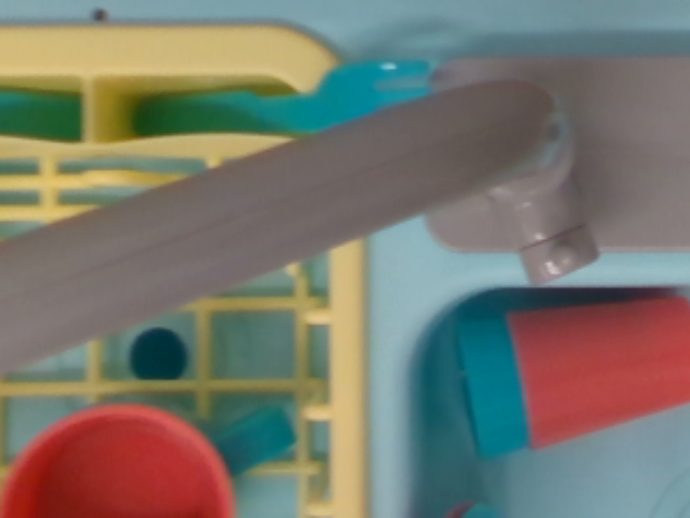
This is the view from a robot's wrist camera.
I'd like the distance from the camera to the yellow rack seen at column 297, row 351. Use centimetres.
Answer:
42.8 cm or so.
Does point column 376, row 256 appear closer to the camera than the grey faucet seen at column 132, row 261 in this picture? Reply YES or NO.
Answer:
NO
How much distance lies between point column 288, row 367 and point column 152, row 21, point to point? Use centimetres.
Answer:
Roughly 11.7 cm in a straight line.
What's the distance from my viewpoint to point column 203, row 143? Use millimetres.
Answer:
Estimated at 382 mm.
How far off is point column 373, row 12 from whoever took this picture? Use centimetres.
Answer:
The depth is 36.4 cm.
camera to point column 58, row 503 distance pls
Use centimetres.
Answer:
Point column 58, row 503 sits about 39.5 cm away.
